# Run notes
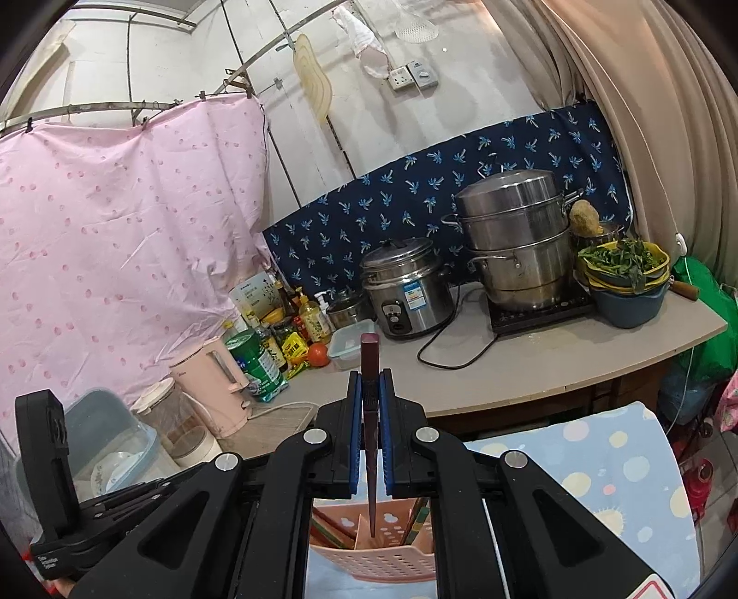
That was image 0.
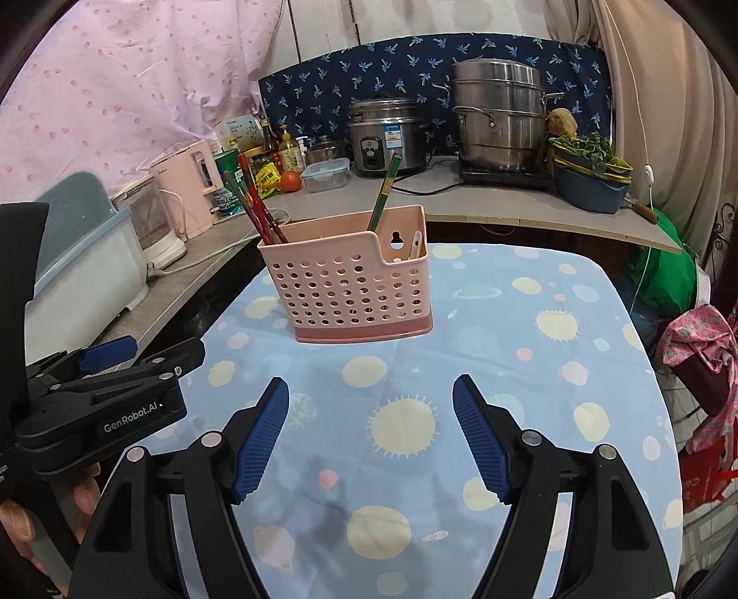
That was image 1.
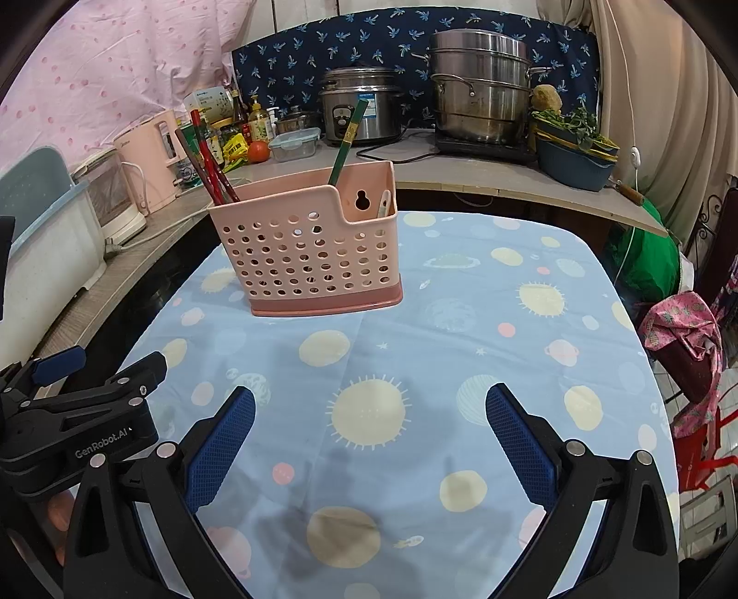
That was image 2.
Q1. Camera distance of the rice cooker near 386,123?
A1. 71.2 centimeters.

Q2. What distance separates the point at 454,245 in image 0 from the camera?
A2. 97.3 centimeters.

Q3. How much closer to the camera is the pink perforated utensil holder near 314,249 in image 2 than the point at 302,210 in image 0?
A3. 80.2 centimeters.

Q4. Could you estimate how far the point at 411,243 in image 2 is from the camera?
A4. 40.2 centimeters.

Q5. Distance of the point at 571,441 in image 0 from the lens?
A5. 34.2 centimeters.

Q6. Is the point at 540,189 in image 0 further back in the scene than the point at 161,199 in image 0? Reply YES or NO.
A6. NO.

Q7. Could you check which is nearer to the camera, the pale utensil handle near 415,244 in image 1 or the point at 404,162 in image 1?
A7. The pale utensil handle near 415,244 in image 1.

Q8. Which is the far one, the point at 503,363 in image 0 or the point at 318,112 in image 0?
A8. The point at 318,112 in image 0.

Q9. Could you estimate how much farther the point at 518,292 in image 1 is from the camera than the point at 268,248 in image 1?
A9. 8.8 centimeters.

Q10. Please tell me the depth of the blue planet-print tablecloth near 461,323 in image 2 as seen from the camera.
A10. 28.4 centimeters.

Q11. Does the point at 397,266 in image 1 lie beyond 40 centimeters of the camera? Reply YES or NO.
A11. NO.

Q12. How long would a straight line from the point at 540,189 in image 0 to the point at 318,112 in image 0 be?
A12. 73.2 centimeters.

